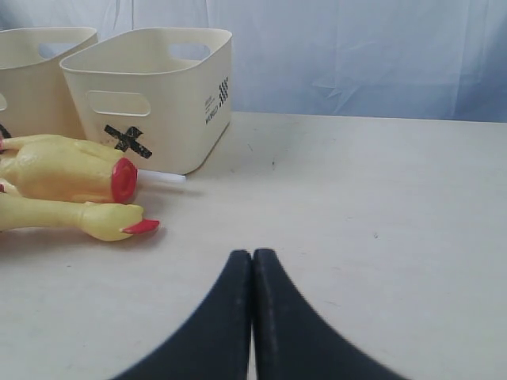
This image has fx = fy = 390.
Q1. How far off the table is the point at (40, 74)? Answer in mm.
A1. 130 millimeters

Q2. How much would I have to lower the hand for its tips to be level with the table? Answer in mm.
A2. 185 millimeters

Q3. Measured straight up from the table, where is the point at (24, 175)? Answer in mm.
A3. 64 millimeters

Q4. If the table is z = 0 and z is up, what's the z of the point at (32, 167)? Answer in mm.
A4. 71 millimeters

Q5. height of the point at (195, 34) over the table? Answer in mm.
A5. 131 millimeters

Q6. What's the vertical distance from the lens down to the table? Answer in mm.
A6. 275 millimeters

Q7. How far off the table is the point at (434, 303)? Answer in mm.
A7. 0 millimeters

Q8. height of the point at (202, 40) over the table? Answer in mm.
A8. 122 millimeters

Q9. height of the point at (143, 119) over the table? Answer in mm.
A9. 89 millimeters

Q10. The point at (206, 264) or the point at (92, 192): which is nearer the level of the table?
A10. the point at (206, 264)

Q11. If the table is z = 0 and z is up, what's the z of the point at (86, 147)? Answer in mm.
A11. 77 millimeters

